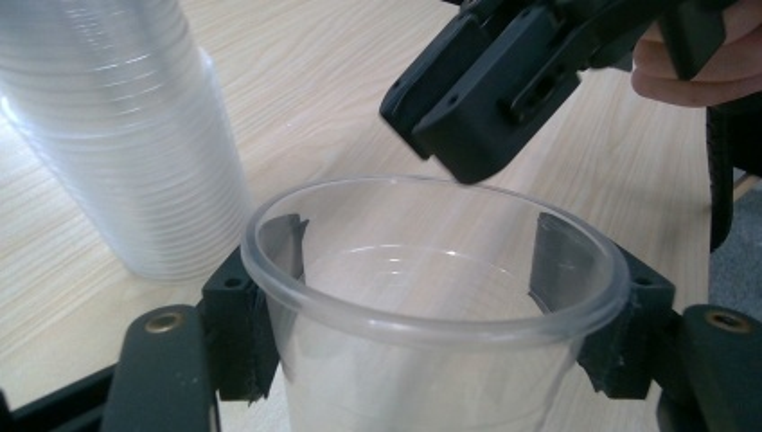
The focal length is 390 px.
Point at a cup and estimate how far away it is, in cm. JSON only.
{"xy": [387, 360], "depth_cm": 6.1}
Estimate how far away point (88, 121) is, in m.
0.13
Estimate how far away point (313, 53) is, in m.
0.36
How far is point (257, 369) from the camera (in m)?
0.08
